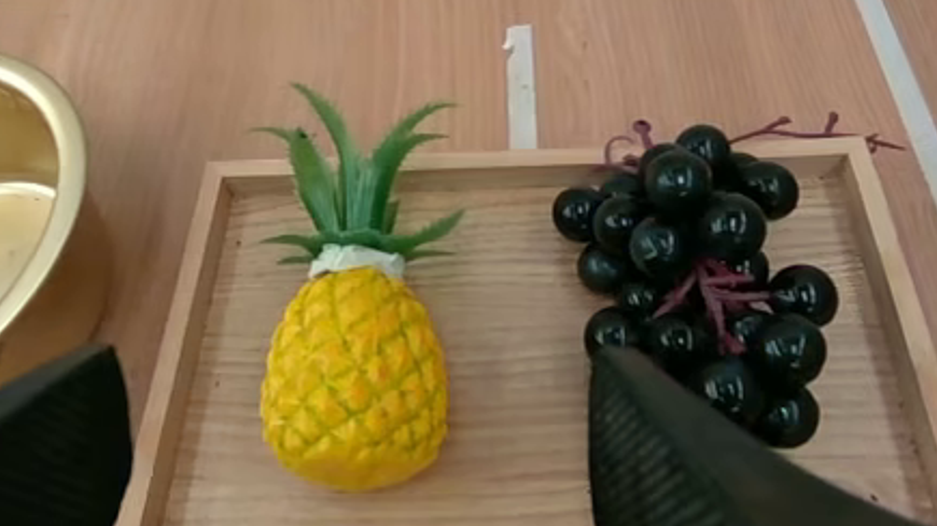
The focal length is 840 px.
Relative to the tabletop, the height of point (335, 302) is 6.5 centimeters.
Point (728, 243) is 6.3 centimeters above the tabletop.
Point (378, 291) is 6.2 centimeters above the tabletop.
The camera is 29.3 centimeters above the tabletop.
